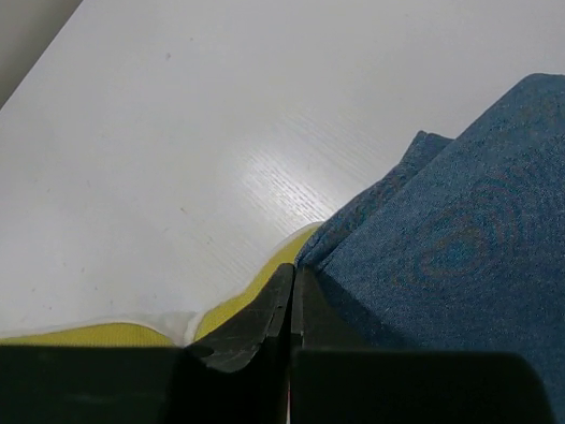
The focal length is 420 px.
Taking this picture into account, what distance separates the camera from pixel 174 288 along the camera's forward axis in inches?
17.16

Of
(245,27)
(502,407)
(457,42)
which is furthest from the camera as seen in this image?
(245,27)

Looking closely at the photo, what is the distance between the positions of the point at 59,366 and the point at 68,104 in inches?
21.88

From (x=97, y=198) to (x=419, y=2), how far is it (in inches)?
15.58

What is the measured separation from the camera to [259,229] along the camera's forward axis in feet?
1.363

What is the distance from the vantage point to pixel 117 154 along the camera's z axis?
1.587 feet

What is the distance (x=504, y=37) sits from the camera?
14.58 inches

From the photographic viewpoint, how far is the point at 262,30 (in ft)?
1.472

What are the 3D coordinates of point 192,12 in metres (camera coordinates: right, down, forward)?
(-0.100, -0.223, 0.481)

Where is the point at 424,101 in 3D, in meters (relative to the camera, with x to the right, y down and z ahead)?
(0.132, -0.102, 0.383)

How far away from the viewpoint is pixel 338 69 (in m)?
0.415

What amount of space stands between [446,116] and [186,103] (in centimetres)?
26.9

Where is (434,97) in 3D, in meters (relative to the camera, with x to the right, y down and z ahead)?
(0.140, -0.106, 0.381)

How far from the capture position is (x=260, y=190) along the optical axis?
0.421 metres

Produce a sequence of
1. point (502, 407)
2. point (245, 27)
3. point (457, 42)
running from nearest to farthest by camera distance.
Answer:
point (502, 407), point (457, 42), point (245, 27)

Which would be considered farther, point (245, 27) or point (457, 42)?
point (245, 27)

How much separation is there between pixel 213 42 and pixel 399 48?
0.200 meters

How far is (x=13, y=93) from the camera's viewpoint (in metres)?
0.548

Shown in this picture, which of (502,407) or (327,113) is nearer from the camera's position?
(502,407)

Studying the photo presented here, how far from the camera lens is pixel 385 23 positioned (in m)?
0.407

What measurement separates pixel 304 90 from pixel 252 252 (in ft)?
0.554

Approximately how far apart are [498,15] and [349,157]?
0.189m
